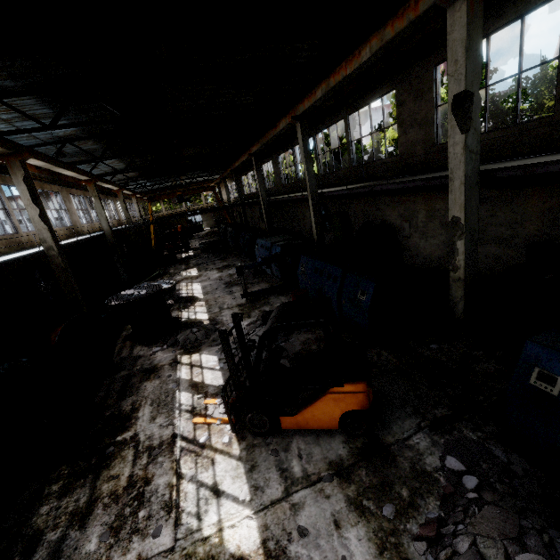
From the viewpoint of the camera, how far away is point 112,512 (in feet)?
15.5

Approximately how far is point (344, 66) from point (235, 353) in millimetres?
10394

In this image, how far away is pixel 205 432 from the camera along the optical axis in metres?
6.02

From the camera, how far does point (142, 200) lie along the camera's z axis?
45311 millimetres

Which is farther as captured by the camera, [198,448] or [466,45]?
[466,45]

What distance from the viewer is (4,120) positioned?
12306mm

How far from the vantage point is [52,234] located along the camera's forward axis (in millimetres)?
12145

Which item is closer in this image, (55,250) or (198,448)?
(198,448)

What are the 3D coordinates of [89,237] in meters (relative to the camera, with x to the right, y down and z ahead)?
(-12.15, -2.72, 18.15)

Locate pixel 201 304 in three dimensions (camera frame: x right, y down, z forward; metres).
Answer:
(-3.88, 1.19, 14.05)

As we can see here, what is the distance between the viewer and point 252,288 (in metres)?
15.0

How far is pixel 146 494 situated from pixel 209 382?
297cm

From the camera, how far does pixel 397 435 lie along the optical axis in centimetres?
508

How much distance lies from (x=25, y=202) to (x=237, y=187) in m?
23.5

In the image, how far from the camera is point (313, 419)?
17.2 feet

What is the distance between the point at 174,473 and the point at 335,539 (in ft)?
9.95

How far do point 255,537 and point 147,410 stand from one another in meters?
4.27

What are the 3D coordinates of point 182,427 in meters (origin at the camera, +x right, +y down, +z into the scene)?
(-2.15, 3.27, 6.27)

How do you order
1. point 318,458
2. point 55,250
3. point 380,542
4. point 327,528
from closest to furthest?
1. point 380,542
2. point 327,528
3. point 318,458
4. point 55,250

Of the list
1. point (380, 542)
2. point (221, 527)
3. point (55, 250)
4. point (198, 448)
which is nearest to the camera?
point (380, 542)

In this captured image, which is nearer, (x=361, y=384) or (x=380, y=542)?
(x=380, y=542)

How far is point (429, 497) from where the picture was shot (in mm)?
4049

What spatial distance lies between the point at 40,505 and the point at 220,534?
3.62 metres
